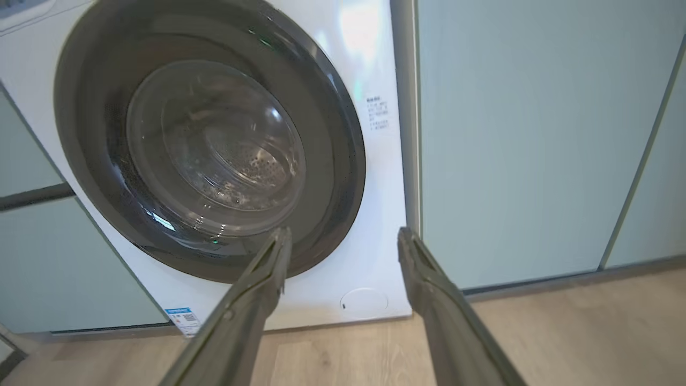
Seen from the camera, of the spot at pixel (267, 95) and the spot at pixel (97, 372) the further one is the spot at pixel (97, 372).
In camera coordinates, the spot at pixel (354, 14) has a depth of 35.1 cm.
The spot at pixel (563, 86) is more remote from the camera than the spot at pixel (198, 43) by 5.9 cm.
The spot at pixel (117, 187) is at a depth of 44.8 cm.
